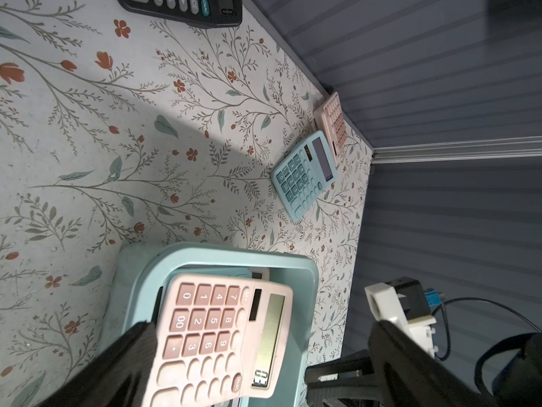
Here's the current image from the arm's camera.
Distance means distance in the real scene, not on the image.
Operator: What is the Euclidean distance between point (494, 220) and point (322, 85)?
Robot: 54.2 cm.
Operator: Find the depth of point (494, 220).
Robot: 61.3 cm.
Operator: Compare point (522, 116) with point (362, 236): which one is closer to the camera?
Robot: Point (522, 116).
